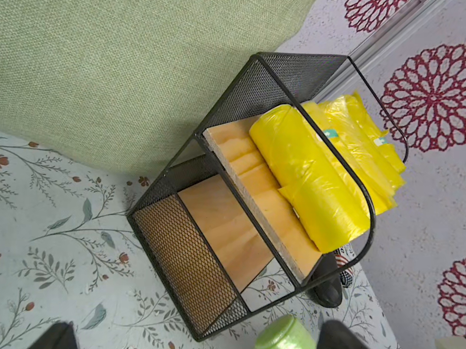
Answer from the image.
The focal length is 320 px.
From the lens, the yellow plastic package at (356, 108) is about 45 cm away.
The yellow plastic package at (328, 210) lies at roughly 28 cm from the camera.
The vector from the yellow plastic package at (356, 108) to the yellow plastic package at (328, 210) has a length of 23 cm.
